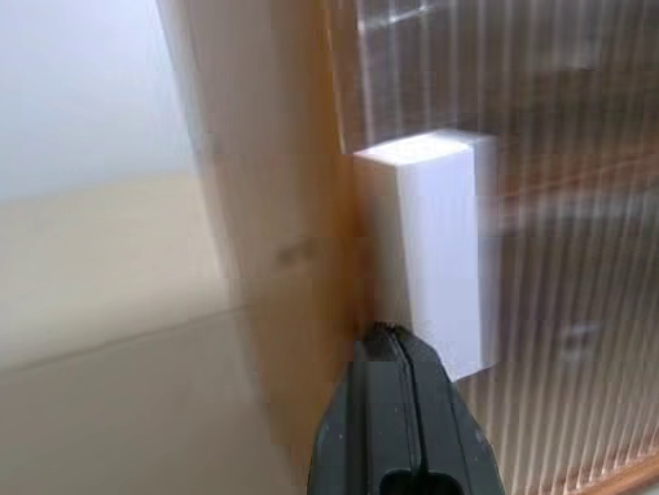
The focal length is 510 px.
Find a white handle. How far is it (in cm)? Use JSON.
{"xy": [438, 248], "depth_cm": 9.7}
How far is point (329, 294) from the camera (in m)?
0.107
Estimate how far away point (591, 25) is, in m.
0.098
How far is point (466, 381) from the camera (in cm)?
12.7
